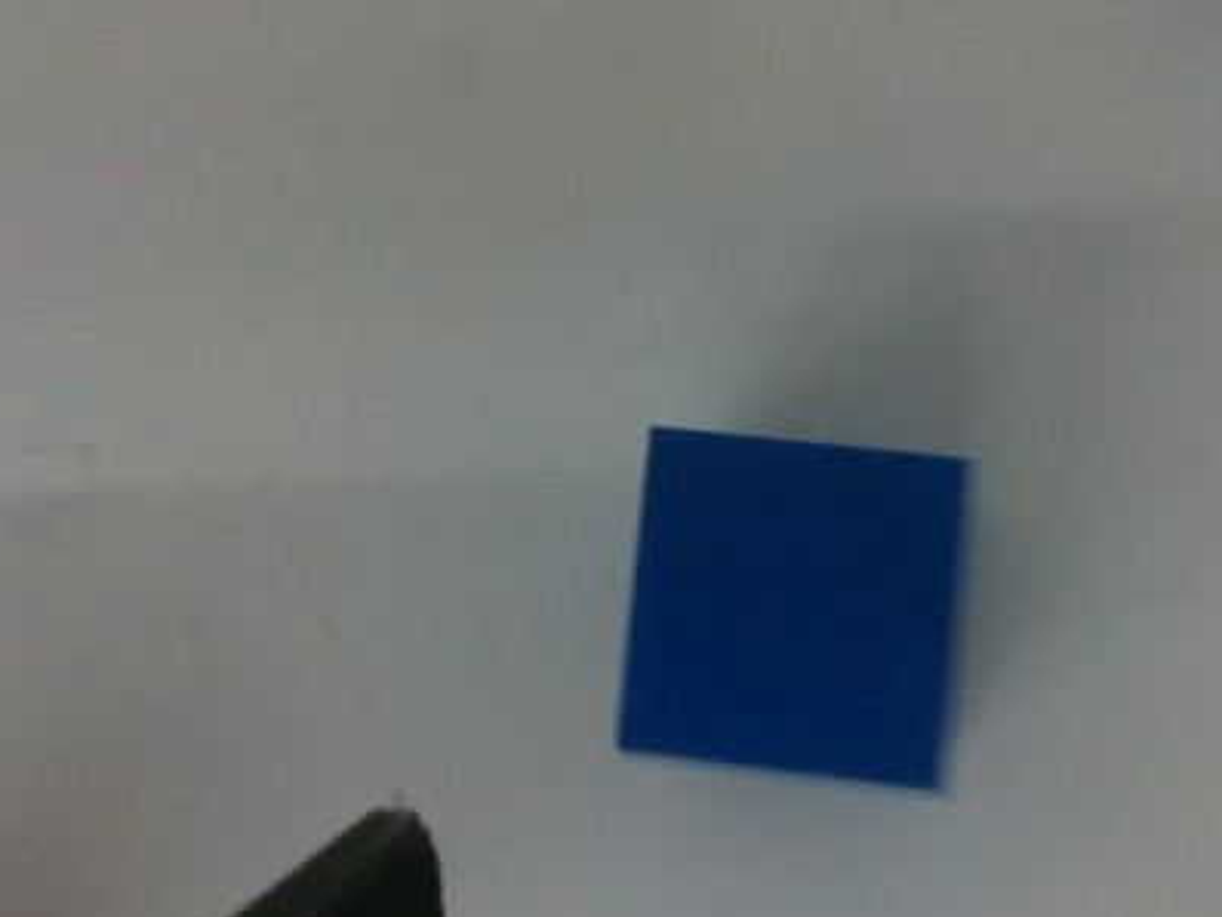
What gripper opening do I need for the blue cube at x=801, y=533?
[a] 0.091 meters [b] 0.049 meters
[b] 0.049 meters
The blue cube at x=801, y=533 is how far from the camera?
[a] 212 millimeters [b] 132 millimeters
[a] 212 millimeters
